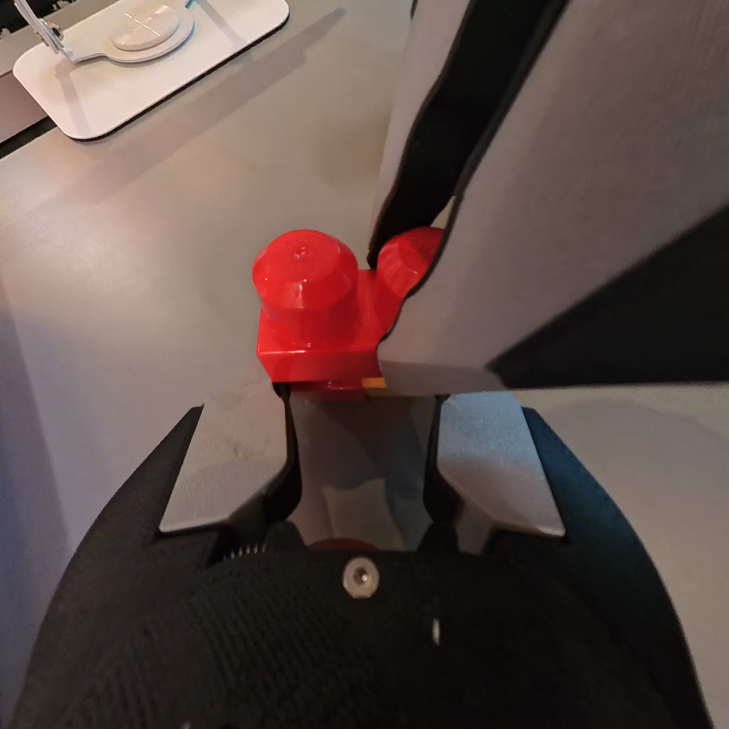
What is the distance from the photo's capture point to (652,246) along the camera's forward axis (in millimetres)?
22

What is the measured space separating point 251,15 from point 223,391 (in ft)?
1.233

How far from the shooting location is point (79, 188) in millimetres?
228

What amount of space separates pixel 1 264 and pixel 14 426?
0.123m

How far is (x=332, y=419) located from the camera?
15.7 centimetres

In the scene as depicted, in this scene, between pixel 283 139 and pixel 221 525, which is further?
pixel 283 139

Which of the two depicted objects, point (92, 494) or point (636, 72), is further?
point (92, 494)

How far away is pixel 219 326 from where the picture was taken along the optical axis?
181 mm

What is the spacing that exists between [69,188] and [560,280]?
33.6 centimetres

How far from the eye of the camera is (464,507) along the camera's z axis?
66mm

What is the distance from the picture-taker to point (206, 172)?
0.223 m

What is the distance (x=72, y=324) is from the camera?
190 millimetres

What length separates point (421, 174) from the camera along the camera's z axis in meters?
0.070

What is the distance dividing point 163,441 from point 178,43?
1.211ft

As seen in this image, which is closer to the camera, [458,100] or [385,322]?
[458,100]

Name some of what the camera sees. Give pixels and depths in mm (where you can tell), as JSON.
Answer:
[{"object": "grey table", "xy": [138, 236], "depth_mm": 208}, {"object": "orange block", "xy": [374, 383]}]

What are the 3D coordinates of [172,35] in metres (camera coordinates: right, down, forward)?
(-0.169, -0.289, 0.269)

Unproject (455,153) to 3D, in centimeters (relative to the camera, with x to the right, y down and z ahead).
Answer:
(2.0, -4.6, 6.6)
